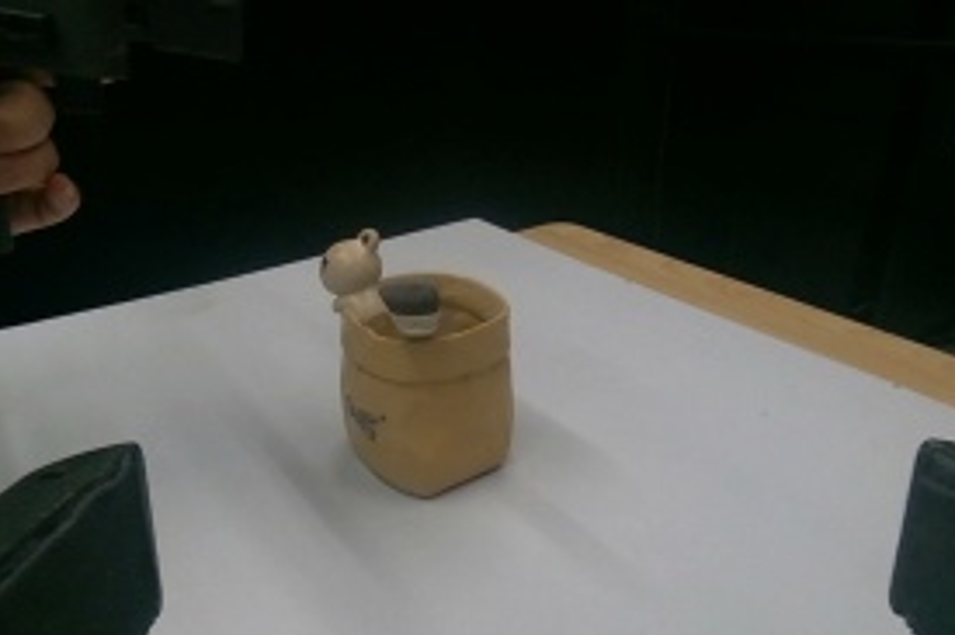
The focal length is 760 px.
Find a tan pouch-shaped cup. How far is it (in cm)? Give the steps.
Position in the image: (425, 386)
Opposite edges: (342, 385), (512, 385)
Size in the image = 512 - 342 = 170 px
True size ≈ 7.4 cm
Distance = focal length * true size / size in the image = 760 * 7.4 / 170 = 33.1 cm
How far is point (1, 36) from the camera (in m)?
0.229
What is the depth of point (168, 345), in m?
0.484
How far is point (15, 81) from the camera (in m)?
0.290
